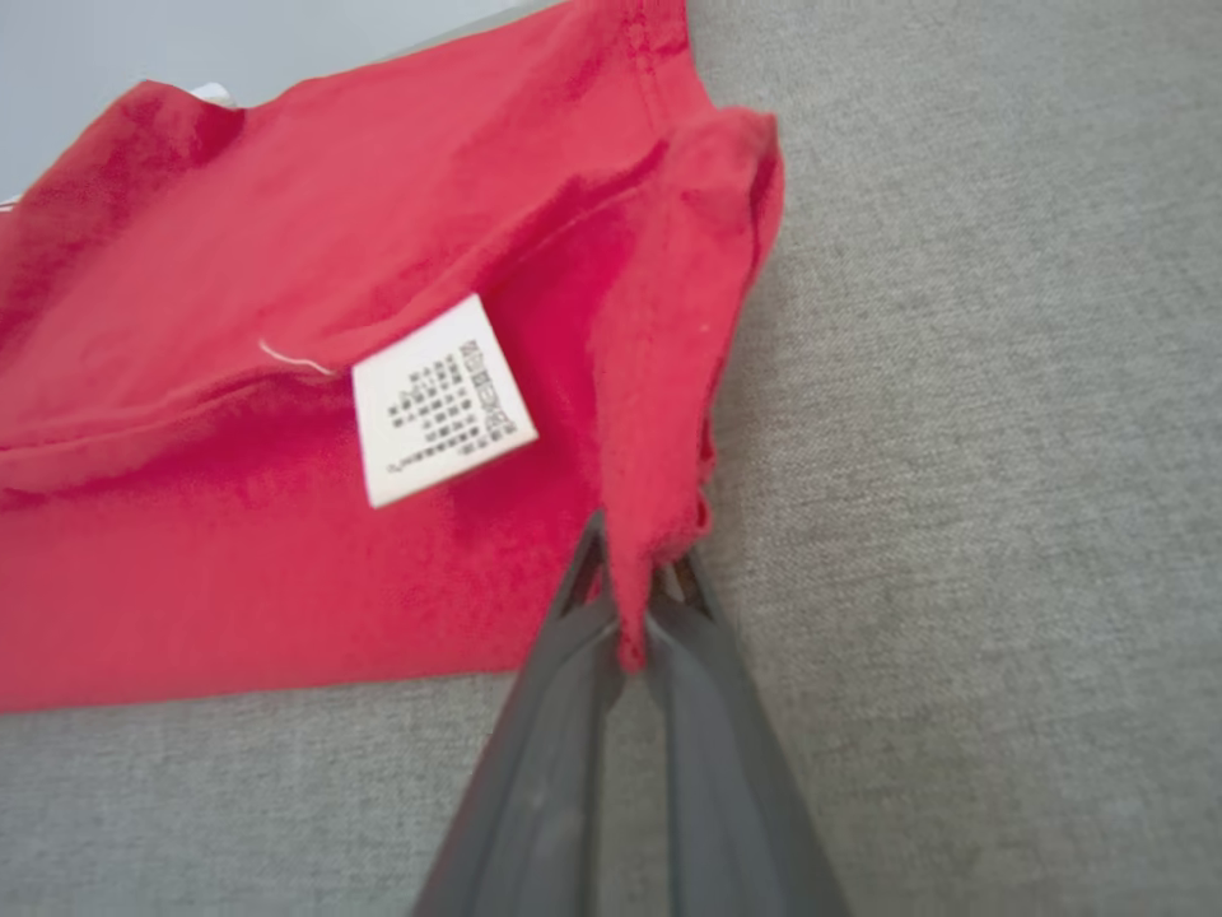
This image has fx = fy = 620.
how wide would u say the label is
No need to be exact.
The label: about 1 inch.
